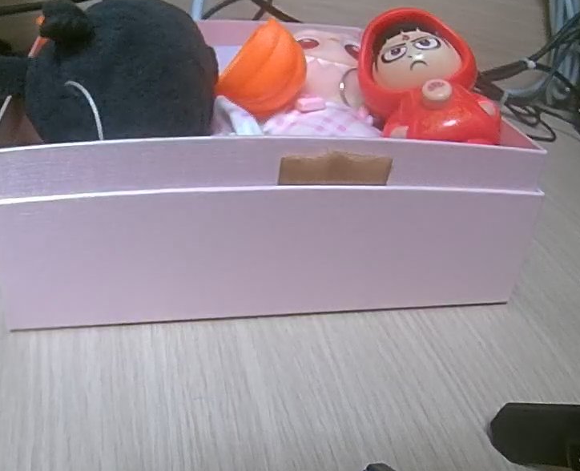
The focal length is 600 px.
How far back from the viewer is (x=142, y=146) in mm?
171

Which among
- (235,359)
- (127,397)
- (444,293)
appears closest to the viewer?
(127,397)

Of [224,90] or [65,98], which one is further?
[224,90]

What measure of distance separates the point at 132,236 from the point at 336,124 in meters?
0.11

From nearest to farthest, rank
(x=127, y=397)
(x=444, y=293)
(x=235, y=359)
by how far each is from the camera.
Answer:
(x=127, y=397)
(x=235, y=359)
(x=444, y=293)

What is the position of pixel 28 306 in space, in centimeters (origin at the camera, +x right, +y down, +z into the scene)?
(-8.7, 2.2, 18.5)

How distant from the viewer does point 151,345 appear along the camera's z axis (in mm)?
194

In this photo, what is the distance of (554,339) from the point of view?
0.754 feet

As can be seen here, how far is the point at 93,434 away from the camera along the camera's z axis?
15.8 centimetres

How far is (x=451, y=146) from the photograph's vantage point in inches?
7.86

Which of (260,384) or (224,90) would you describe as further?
(224,90)

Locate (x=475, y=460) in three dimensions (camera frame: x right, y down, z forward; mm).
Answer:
(60, 66, 169)

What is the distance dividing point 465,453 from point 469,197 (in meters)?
0.09

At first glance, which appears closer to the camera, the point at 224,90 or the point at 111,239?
the point at 111,239

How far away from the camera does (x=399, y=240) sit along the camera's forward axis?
211 millimetres

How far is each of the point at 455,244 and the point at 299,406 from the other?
86 mm

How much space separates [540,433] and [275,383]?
0.09 metres

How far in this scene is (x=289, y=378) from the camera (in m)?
0.19

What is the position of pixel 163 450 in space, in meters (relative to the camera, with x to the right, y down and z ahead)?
(-0.034, 0.060, 0.157)

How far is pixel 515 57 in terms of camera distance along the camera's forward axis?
537mm

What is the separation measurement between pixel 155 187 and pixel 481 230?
12.0cm

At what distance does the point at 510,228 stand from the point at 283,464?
0.13 metres

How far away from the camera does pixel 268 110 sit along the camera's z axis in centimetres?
25.0
